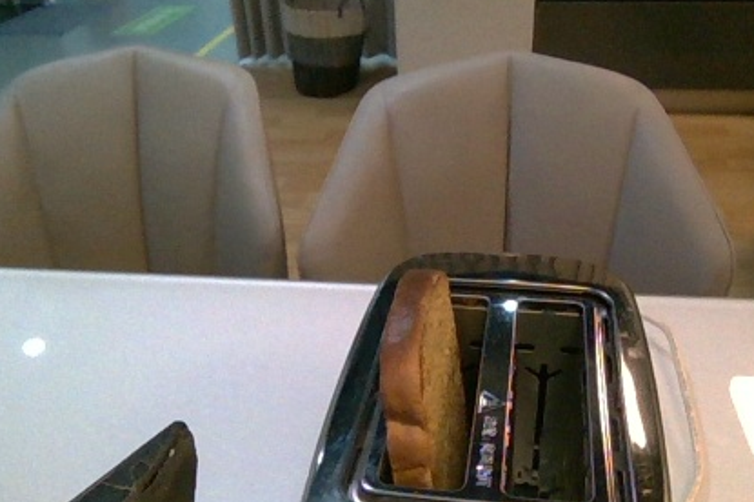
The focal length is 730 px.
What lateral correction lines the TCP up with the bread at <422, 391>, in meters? left: 0.013
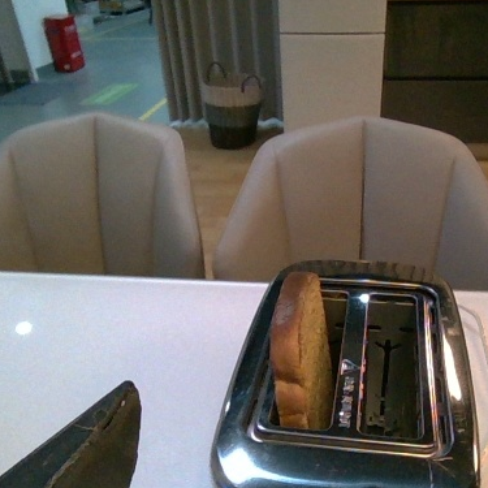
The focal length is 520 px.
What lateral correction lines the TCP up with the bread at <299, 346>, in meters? left: 0.014
